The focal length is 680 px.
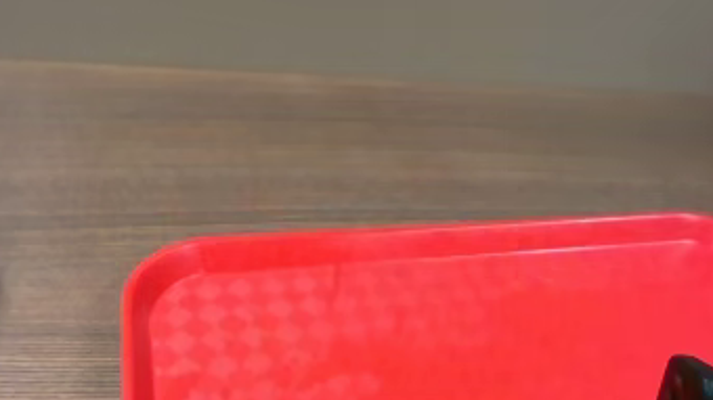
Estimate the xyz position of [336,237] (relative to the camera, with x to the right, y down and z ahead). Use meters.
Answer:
(-0.012, 0.021, 0.392)

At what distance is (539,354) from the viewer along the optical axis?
1.169 feet

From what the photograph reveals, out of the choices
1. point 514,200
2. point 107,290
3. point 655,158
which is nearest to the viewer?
point 107,290

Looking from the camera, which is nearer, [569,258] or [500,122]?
[569,258]

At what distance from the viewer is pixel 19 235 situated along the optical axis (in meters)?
0.37

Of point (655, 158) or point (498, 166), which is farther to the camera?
point (655, 158)

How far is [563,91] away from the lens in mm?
668

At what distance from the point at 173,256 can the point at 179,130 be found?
6.37 inches

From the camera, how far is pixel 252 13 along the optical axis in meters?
0.57

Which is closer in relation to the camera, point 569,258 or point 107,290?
point 107,290

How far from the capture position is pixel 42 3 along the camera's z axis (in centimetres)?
53.0

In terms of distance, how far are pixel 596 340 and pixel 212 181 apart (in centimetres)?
24.9

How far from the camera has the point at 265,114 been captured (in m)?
0.54

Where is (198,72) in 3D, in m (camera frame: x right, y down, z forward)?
(-0.139, -0.112, 0.583)

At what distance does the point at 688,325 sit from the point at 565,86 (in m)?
0.34

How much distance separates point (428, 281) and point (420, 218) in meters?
0.07

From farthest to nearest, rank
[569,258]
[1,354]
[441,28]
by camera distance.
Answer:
[441,28] > [569,258] > [1,354]

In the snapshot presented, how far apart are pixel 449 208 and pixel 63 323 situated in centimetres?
25.3

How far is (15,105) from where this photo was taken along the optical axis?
0.49 meters

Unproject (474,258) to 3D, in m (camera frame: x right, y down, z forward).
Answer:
(0.070, 0.035, 0.416)

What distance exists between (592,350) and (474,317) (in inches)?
2.41

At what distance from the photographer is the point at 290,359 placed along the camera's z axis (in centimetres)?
32.7

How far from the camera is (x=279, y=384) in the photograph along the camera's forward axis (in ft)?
1.03
